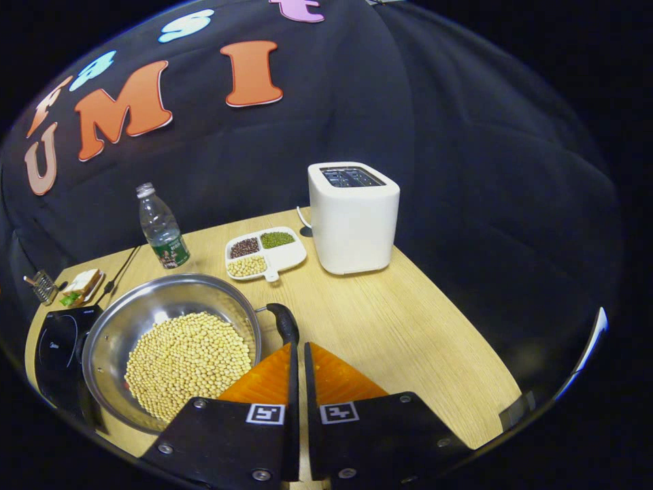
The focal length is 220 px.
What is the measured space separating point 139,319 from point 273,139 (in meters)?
0.588

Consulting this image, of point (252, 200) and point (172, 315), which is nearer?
point (172, 315)

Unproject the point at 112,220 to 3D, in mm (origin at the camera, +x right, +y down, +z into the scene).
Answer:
(-670, -99, 437)

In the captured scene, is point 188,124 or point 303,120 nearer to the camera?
point 188,124

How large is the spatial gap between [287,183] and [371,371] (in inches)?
23.31

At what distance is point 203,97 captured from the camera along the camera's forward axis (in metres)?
0.394

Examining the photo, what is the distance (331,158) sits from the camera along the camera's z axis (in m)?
0.630

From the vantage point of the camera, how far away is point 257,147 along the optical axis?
0.541 meters

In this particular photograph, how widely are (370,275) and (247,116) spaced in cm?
55.7

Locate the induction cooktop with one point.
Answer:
(56, 354)

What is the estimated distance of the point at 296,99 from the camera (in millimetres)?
496

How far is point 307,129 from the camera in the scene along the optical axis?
21.96 inches

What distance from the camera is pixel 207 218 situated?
596 mm

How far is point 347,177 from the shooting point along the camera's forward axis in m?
0.337

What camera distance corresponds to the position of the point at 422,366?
19.9 centimetres

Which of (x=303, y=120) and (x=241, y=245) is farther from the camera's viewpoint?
(x=303, y=120)

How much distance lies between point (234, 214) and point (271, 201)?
0.124 meters

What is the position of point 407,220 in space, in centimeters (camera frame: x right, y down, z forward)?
(30.6, -10.2, 77.4)
